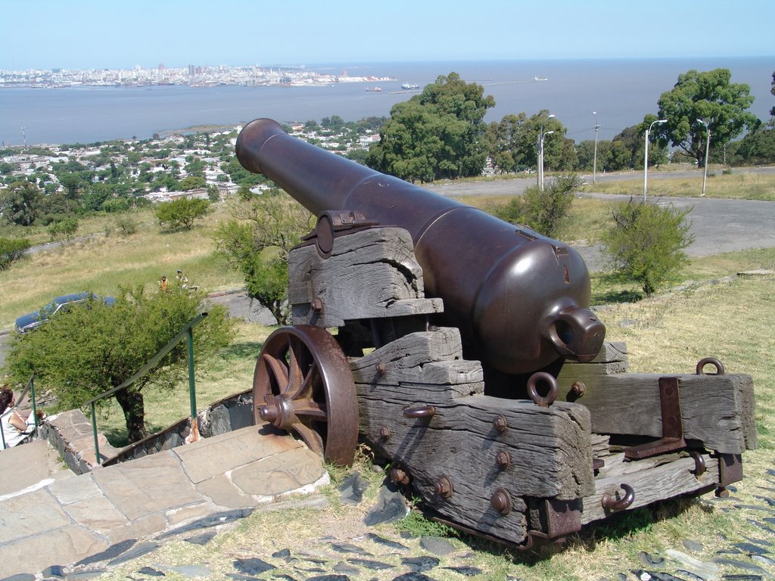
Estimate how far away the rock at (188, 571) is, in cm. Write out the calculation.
Endpoints: (169, 571), (211, 571)
True size ≈ 16.2 cm
Size in pixels = 211 - 169 = 42 px
Focal length ≈ 760 px
Distance from the camera = focal length · true size / size in pixels = 760 · 16.2 / 42 = 293.1 cm
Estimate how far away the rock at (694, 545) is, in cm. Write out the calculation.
Endpoints: (682, 542), (703, 548)
True size ≈ 9.4 cm
Size in pixels = √((703 - 682)² + (548 - 542)²) = 22 px
Distance from the camera = focal length · true size / size in pixels = 760 · 9.4 / 22 = 324.7 cm
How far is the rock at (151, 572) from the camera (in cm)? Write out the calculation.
Endpoints: (140, 569), (165, 575)
True size ≈ 9.9 cm
Size in pixels = √((165 - 140)² + (575 - 569)²) = 26 px
Distance from the camera = focal length · true size / size in pixels = 760 · 9.9 / 26 = 289.4 cm
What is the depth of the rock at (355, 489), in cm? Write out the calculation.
Endpoints: (354, 471), (354, 504)
True size ≈ 16.0 cm
Size in pixels = 504 - 471 = 33 px
Distance from the camera = focal length · true size / size in pixels = 760 · 16.0 / 33 = 368.5 cm
